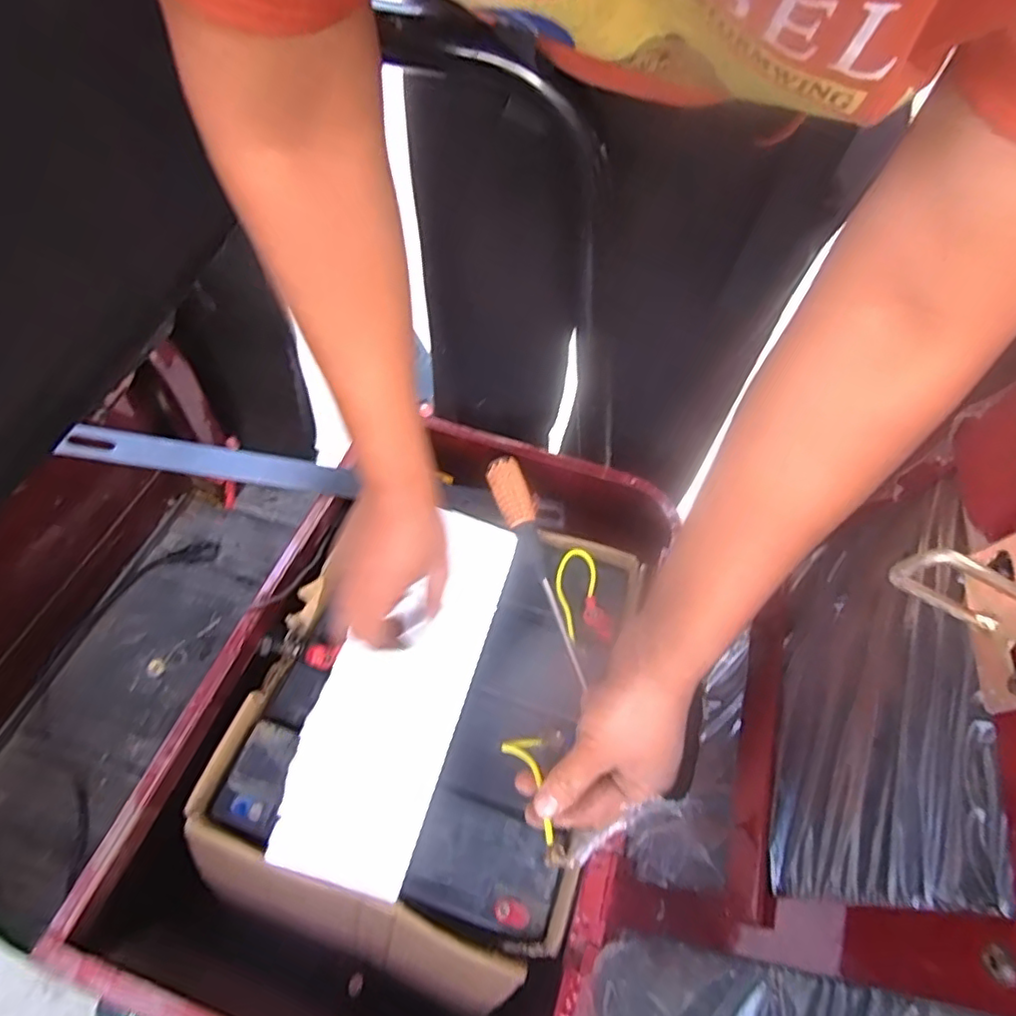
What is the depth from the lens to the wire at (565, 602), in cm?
56.7
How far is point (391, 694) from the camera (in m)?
0.484
